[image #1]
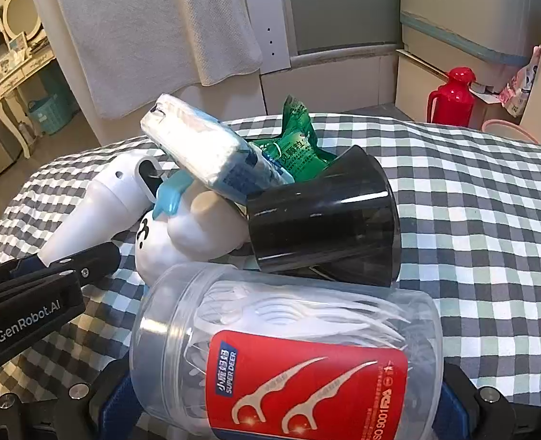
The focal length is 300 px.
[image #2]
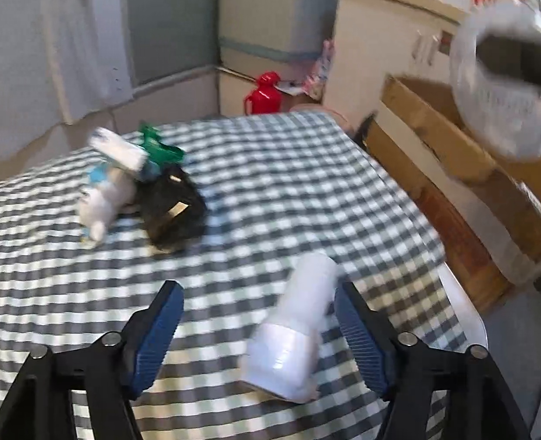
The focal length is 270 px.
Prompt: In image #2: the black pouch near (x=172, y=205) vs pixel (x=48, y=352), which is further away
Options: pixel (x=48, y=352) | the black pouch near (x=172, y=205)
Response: the black pouch near (x=172, y=205)

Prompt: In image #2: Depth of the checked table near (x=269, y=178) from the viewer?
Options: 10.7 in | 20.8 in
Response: 10.7 in

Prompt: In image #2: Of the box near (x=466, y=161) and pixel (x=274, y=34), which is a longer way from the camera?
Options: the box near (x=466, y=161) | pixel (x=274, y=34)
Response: pixel (x=274, y=34)

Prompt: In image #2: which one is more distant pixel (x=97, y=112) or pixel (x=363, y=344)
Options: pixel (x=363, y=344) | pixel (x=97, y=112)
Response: pixel (x=97, y=112)

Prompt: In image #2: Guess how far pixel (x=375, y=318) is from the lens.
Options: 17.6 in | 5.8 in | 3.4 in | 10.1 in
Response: 3.4 in

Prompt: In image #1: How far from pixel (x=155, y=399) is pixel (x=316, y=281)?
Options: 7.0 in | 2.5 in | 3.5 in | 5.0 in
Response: 2.5 in

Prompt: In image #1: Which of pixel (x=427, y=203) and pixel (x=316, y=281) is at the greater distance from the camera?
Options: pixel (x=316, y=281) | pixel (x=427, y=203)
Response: pixel (x=427, y=203)

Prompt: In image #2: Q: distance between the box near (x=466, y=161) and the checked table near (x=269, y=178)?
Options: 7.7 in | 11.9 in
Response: 7.7 in

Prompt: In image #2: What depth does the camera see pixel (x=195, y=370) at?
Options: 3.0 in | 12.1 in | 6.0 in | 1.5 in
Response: 6.0 in

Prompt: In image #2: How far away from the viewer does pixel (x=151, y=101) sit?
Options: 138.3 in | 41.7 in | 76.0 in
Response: 41.7 in

